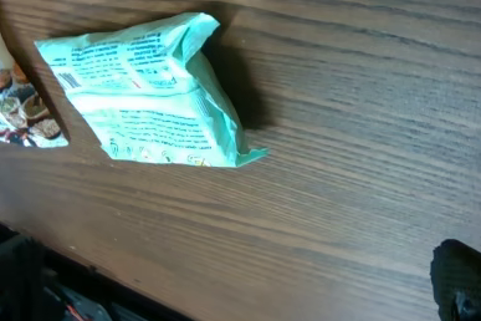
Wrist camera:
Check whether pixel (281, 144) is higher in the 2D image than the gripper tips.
Yes.

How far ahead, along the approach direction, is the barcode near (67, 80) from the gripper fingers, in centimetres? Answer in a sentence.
Only counting the approach direction, the barcode near (67, 80) is forward of the fingertip plane by 12.6 centimetres.

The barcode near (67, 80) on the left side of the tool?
Yes.

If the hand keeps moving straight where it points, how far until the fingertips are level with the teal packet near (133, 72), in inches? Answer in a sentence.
Depth-wise, along the approach, the teal packet near (133, 72) lies in front of the fingers by 3.6 inches.

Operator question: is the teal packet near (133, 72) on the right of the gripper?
No.

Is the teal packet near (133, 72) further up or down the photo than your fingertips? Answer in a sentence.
The teal packet near (133, 72) is further up in the photo.

